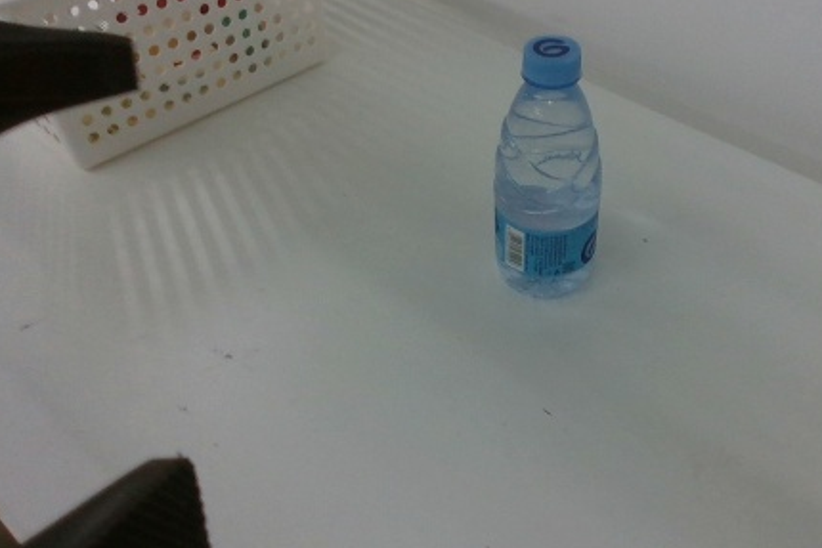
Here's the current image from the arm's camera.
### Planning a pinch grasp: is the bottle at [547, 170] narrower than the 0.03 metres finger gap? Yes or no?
No.

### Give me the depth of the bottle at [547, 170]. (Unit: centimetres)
Roughly 50.5 centimetres from the viewpoint.

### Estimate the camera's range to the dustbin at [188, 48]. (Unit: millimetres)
It's roughly 670 millimetres from the lens.

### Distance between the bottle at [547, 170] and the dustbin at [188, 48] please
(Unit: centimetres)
approx 33.7 centimetres

